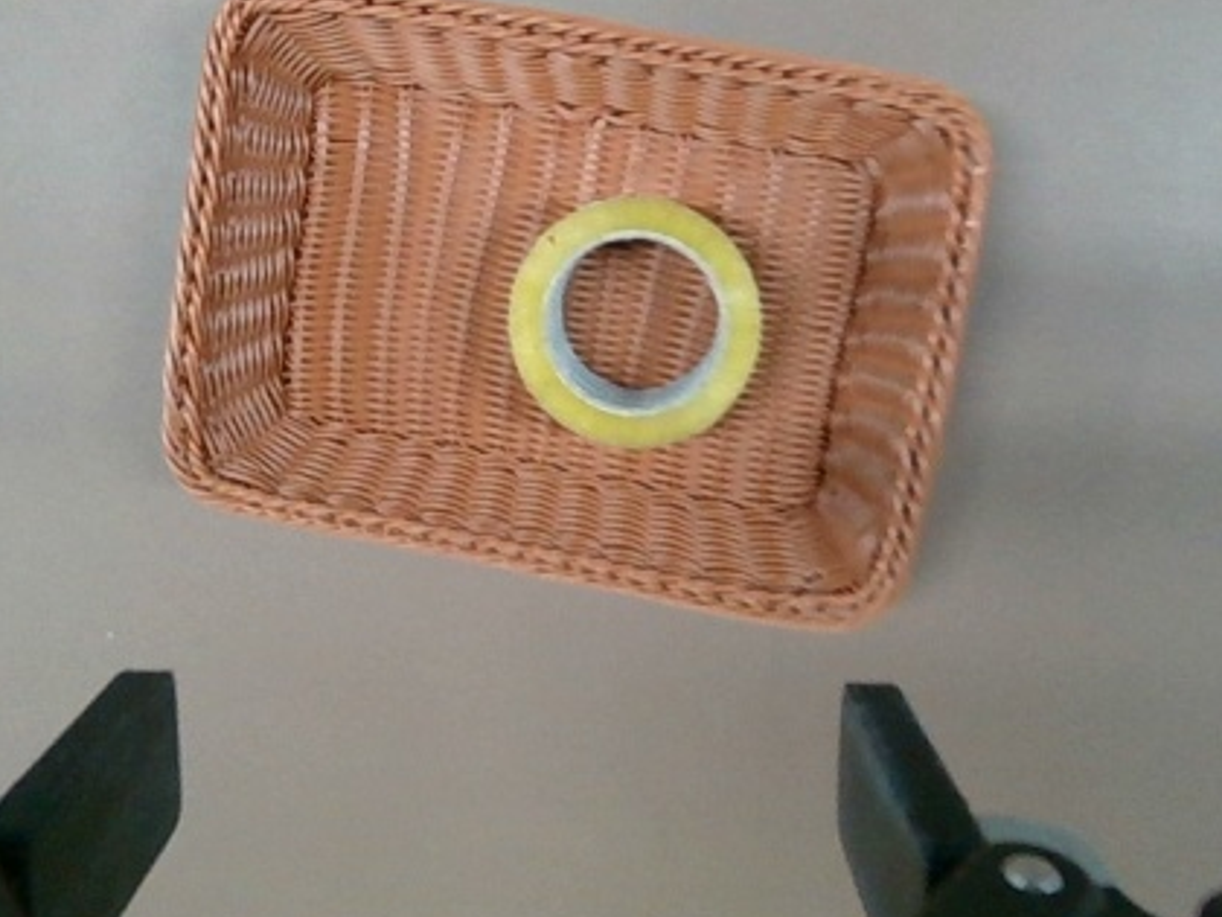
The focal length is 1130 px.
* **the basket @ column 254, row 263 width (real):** 24.5 cm
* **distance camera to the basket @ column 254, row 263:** 53.9 cm
